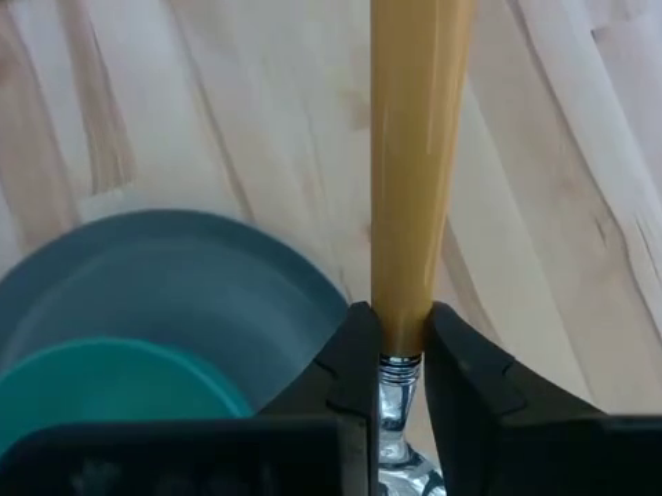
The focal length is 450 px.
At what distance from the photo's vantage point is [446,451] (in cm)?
8.4

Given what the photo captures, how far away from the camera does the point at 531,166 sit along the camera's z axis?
27.9cm

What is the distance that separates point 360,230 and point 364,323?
0.643 feet

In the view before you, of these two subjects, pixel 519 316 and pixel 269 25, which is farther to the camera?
pixel 269 25

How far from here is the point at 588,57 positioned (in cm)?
28.1

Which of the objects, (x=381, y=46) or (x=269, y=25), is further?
(x=269, y=25)

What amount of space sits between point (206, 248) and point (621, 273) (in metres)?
0.26

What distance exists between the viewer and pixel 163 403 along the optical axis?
0.758ft

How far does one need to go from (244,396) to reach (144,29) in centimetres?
24.8

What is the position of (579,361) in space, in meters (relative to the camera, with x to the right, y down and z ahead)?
(0.156, 0.071, 0.267)

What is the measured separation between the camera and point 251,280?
28.4 cm

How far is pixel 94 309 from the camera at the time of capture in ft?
0.96

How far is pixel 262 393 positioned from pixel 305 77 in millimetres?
203

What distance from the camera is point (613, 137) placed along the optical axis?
0.28 meters

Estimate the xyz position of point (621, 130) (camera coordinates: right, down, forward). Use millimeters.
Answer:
(189, -77, 275)

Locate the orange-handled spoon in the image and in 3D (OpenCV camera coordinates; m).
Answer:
(408, 164), at (0.015, -0.016, 0.087)

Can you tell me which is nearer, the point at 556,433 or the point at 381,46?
the point at 556,433

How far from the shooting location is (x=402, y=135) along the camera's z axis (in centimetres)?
8.5
